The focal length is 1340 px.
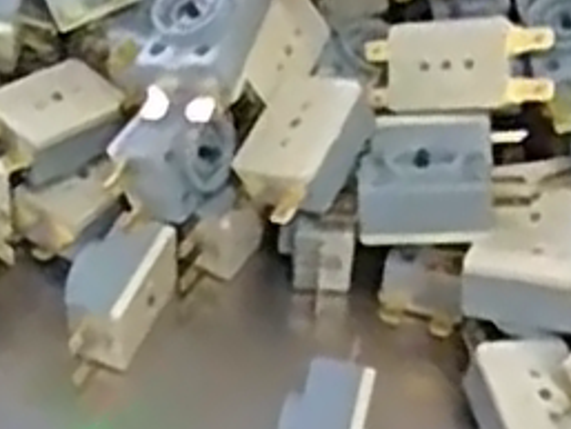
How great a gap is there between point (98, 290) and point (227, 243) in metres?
0.048

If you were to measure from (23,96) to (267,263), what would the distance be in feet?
0.306

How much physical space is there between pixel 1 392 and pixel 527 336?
14.9cm

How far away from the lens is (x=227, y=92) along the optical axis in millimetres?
377

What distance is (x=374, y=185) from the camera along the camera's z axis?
37.6cm

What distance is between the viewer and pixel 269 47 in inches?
15.47

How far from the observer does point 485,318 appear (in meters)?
0.373

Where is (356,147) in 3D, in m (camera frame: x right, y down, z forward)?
(0.021, -0.019, 0.388)

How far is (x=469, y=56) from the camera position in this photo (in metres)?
0.393

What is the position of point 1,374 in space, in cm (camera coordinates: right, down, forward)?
(-8.2, 4.6, 38.5)

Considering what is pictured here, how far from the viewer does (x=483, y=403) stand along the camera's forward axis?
1.205ft

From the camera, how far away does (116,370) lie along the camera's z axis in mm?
381

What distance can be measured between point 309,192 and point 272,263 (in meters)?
0.054

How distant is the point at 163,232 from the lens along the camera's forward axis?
38.1 centimetres

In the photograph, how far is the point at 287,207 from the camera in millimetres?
379

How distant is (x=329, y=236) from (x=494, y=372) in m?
0.062

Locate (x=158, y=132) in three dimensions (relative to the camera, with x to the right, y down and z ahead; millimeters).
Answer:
(-36, -23, 376)
